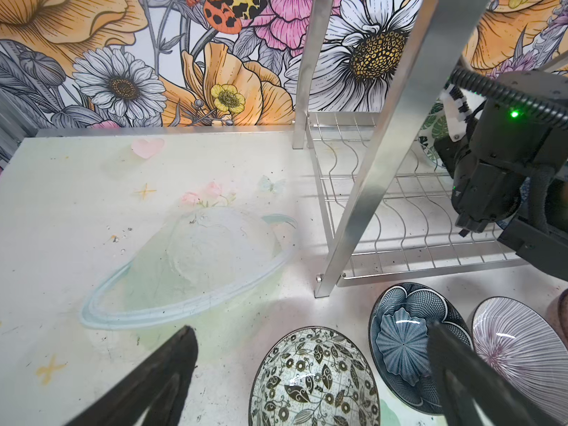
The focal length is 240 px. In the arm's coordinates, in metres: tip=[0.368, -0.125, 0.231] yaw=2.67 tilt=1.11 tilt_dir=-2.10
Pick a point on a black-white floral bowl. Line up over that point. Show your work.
Black-white floral bowl: pixel (314, 386)
Where the gripper would land: (289, 378)
Offset right in the image ≈ 0.028 m
Offset up in the image ≈ -0.007 m
Image right, in the arm's axes = (cos(yaw), sin(yaw)) = (cos(2.67), sin(2.67)) = (-0.891, 0.454)
Image up, in the arm's axes = (-sin(yaw), cos(yaw)) = (-0.454, -0.891)
Move = offset right * image right + offset up * image up = 0.028 * (-0.891, 0.454) + (-0.007) * (-0.454, -0.891) = (-0.022, 0.019) m
New position = tip + move = (0.368, -0.125) + (-0.022, 0.019) = (0.346, -0.106) m
Distance to move = sqrt((-0.022)^2 + 0.019^2) = 0.029 m
Lined up before moving (within 0.02 m)? 0.029 >= 0.02, so no
